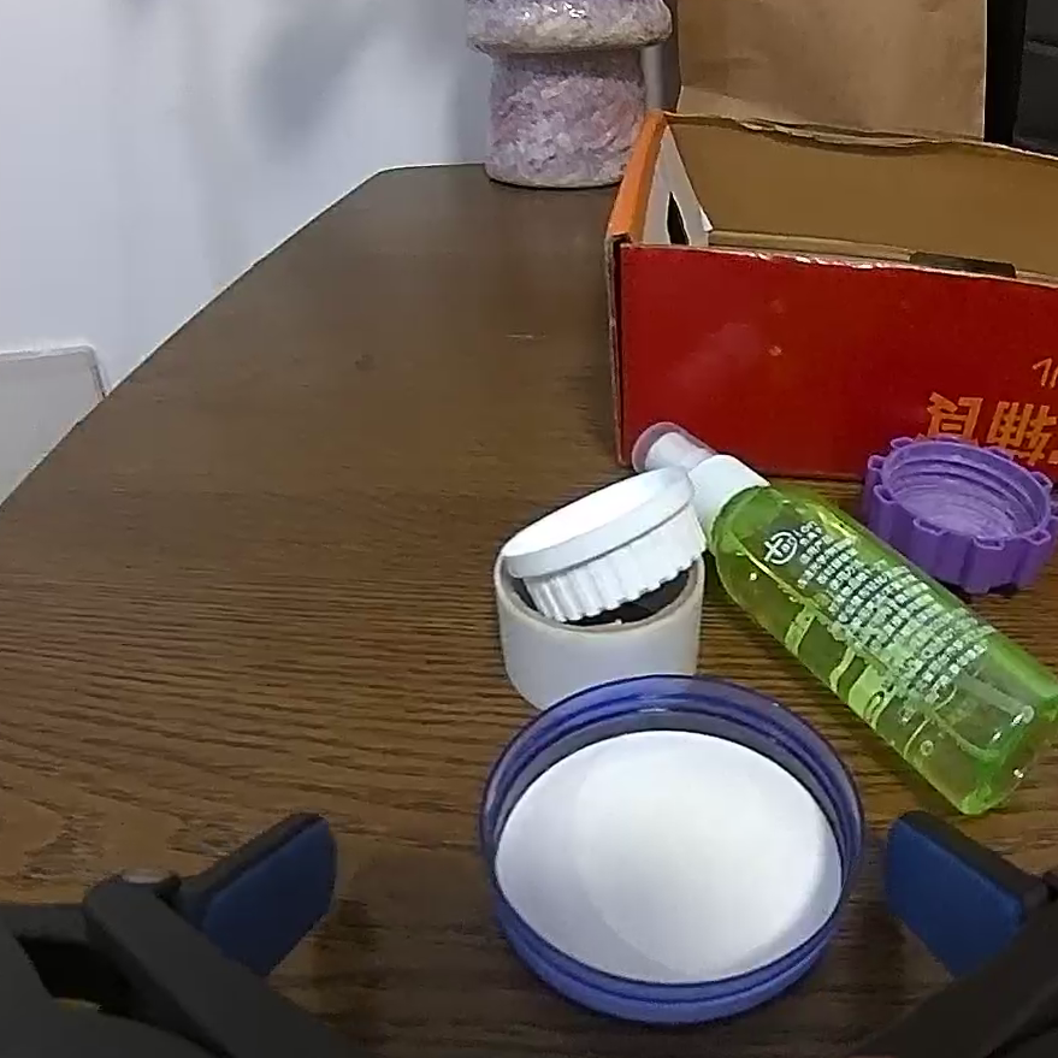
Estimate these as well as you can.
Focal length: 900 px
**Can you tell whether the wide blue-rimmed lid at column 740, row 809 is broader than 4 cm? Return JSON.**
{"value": true}

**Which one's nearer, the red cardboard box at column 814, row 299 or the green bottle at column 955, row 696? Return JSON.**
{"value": "green bottle"}

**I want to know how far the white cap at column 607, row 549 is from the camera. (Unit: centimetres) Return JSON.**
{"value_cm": 16.6}

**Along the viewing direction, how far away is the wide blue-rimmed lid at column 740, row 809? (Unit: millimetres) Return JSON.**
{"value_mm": 159}

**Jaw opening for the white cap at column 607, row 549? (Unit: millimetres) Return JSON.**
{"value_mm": 22}

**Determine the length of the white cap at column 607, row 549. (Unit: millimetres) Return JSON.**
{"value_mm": 36}

